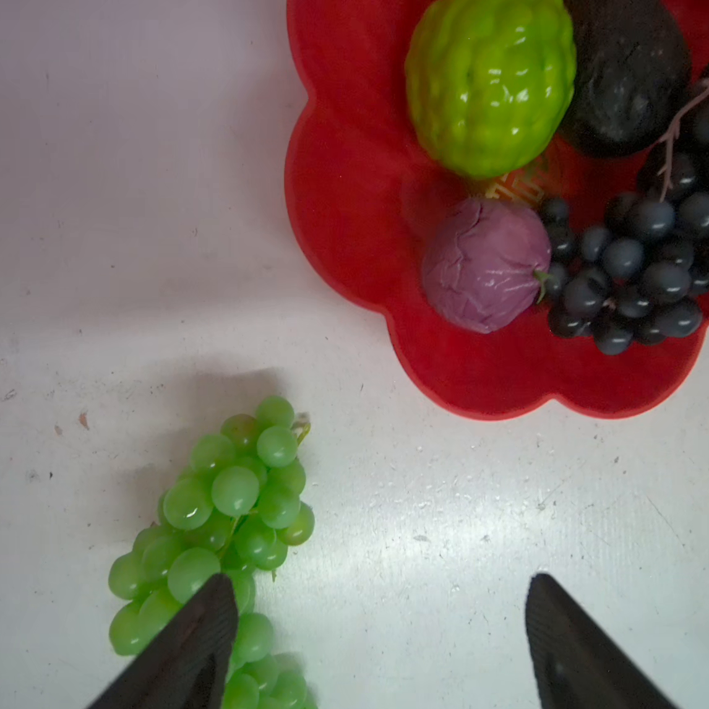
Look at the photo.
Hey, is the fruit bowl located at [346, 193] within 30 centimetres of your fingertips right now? Yep
